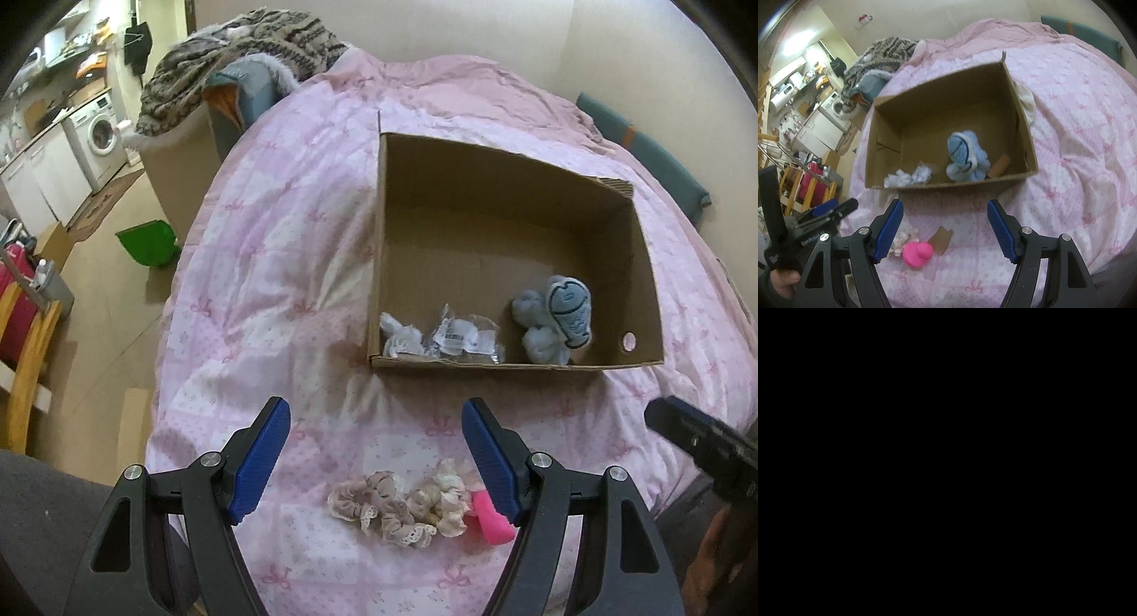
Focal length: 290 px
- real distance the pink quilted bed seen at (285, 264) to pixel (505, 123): 940 mm
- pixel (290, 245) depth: 312 mm
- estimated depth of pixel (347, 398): 235 mm
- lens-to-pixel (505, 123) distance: 757 mm
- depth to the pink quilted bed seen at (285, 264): 300 mm
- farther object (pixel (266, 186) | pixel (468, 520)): pixel (266, 186)
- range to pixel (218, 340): 270 mm
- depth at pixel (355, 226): 341 mm
